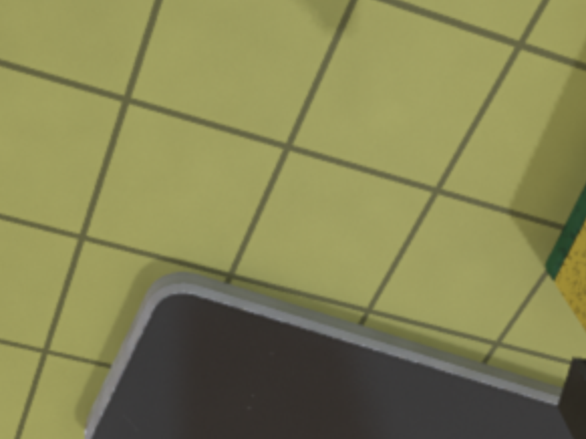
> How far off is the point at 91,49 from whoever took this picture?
184 mm
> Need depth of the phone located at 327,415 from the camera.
246 mm
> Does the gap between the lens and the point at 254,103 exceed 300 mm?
nope
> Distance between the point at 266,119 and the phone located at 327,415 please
95 mm
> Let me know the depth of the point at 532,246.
231 mm
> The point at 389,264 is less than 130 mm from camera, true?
nope
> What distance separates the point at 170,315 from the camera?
218 mm
